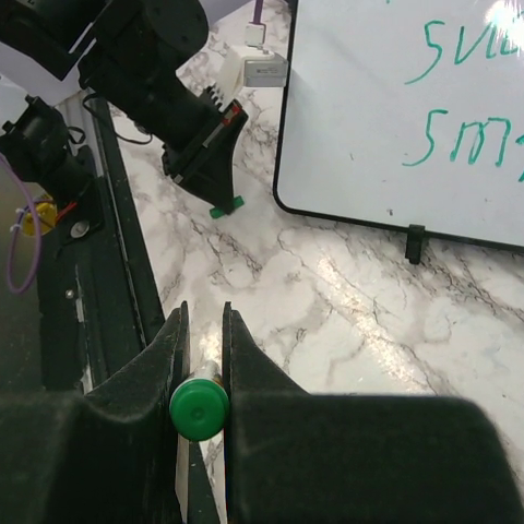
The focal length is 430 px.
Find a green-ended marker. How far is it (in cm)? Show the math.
Location: (200, 399)
Edges: (170, 411), (225, 394)
Size in pixels = √((225 - 170)² + (411 - 394)²) = 58 px
Actual size ≈ 1.0 cm
Distance from the camera = focal length · actual size / size in pixels = 430 · 1.0 / 58 = 7.4 cm
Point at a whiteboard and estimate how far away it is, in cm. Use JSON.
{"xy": [394, 79], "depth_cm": 36.8}
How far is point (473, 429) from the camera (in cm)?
3.6
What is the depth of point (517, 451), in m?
0.29
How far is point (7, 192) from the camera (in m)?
0.72
